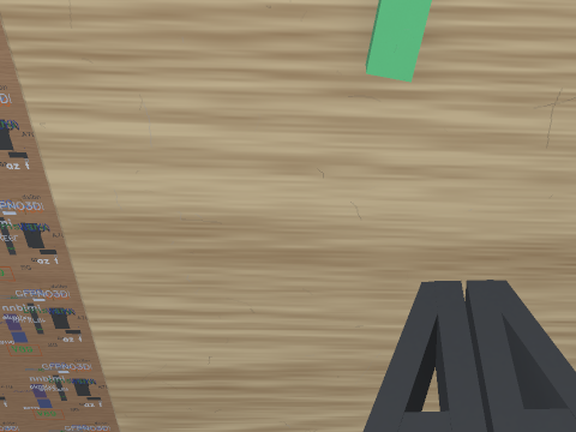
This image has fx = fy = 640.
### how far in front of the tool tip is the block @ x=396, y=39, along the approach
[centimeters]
Roughly 19.7 cm.

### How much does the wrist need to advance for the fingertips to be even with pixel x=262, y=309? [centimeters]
Roughly 20.4 cm.

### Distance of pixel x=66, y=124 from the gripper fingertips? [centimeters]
Roughly 26.7 cm.

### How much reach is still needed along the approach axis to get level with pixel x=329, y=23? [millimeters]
Roughly 208 mm.

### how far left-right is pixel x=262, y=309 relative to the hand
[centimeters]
7.6 cm left.

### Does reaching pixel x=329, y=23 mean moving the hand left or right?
Left.

